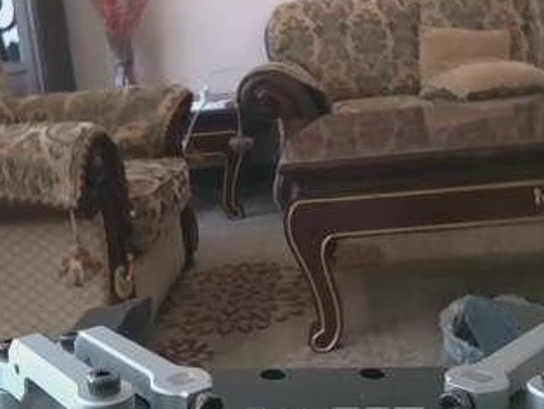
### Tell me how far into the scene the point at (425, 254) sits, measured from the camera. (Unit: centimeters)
244.6 cm.

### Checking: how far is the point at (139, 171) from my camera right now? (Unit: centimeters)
202.0 cm.

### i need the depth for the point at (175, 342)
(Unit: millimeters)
1956 mm.

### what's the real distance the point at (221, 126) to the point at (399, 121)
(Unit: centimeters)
109.1 cm.

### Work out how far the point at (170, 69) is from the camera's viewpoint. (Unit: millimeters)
3750 mm.

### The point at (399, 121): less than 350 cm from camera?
Yes.

